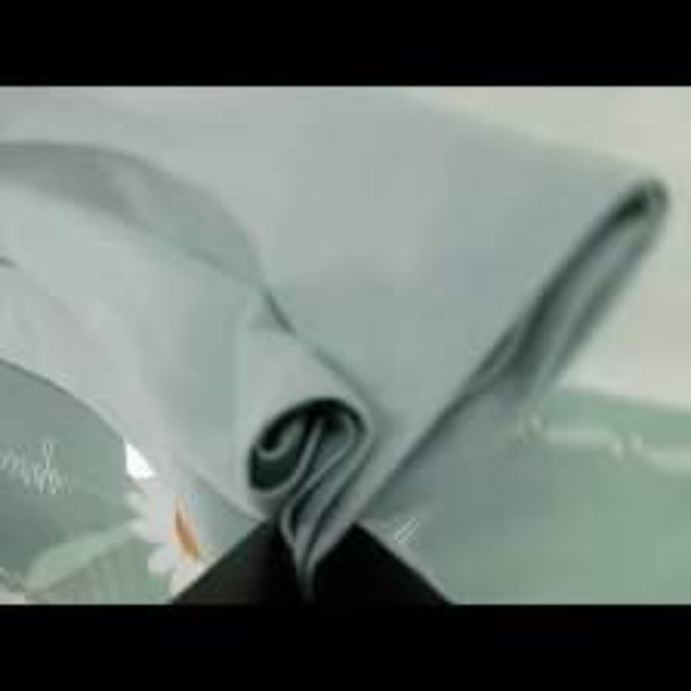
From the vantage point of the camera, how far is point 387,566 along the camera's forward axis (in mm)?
149

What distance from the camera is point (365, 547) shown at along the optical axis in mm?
158

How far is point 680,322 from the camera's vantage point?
229mm

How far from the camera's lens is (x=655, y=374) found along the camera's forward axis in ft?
0.779

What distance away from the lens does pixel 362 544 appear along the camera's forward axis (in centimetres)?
16.1

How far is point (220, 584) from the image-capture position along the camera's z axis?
137mm

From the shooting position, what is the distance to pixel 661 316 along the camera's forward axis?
0.232m

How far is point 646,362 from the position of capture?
0.238m
